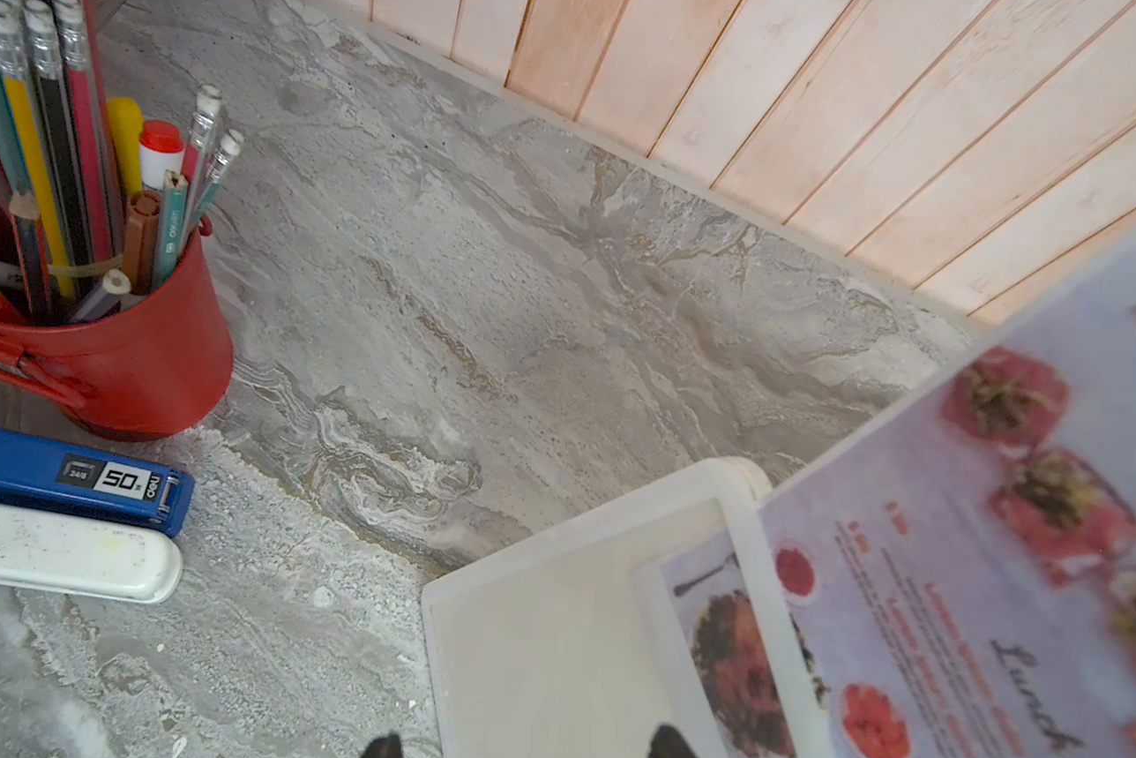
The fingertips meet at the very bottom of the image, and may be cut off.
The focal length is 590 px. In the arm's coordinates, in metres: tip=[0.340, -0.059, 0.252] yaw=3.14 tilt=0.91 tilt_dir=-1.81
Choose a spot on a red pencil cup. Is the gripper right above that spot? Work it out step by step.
Red pencil cup: pixel (137, 371)
Going straight down, the gripper lands at: (392, 710)
Offset right in the image ≈ -0.125 m
Offset up in the image ≈ 0.128 m
Image right, in the arm's axes = (cos(yaw), sin(yaw)) = (cos(3.14), sin(3.14)) = (-1.000, 0.002)
Image up, in the arm's axes = (-sin(yaw), cos(yaw)) = (-0.002, -1.000)
Move = offset right × image right + offset up × image up = -0.125 × (-1.000, 0.002) + 0.128 × (-0.002, -1.000) = (0.125, -0.128) m
Target = tip + move = (0.340, -0.059) + (0.125, -0.128) = (0.465, -0.187) m
Distance to move = √(0.125² + (-0.128)²) = 0.179 m
Lined up (within 0.02 m)? 0.179 ≥ 0.02, so no
